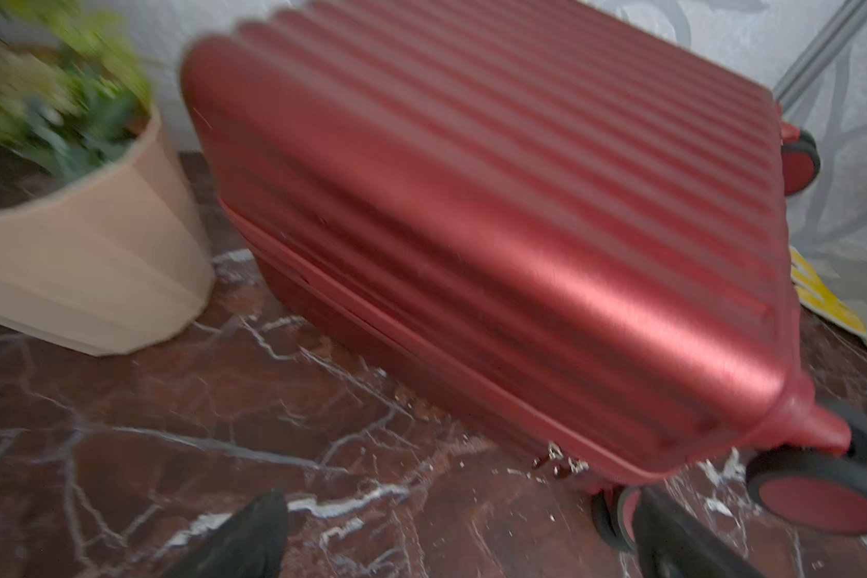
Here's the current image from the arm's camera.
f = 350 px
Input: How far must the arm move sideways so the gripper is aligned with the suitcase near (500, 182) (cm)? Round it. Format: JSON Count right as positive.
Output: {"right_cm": 2}
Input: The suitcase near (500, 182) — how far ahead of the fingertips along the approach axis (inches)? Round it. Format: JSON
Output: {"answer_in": 5}
